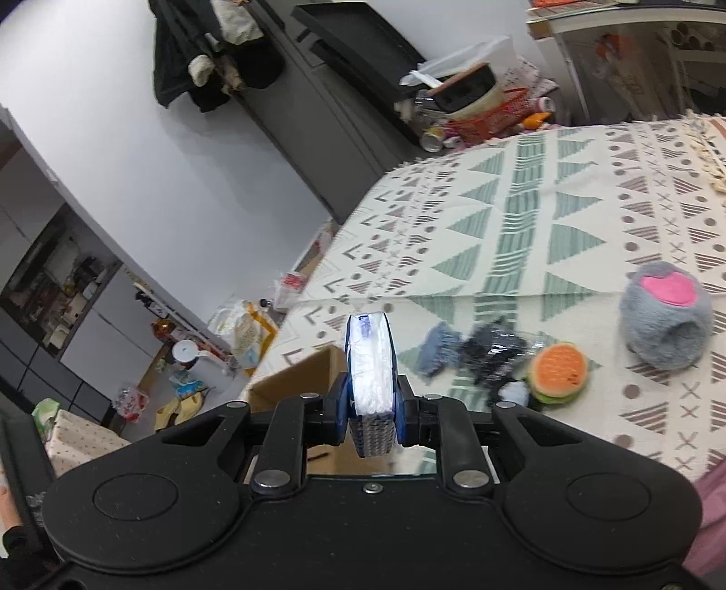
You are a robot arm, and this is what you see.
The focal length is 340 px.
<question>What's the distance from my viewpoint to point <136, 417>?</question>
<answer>Around 182.0 cm.</answer>
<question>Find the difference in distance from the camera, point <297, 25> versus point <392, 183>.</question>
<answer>Around 21.0 cm.</answer>
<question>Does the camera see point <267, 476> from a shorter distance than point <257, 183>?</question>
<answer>Yes.</answer>
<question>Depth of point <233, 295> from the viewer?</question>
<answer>Around 131.8 cm.</answer>
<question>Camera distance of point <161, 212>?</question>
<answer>Around 115.8 cm.</answer>
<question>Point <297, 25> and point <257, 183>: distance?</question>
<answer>Around 77.1 cm.</answer>
